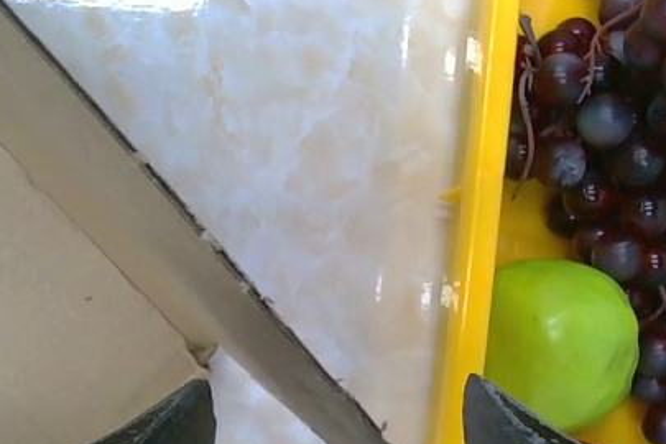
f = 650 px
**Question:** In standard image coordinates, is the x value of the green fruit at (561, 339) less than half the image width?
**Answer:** no

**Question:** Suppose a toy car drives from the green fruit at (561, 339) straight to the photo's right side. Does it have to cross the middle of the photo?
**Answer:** no

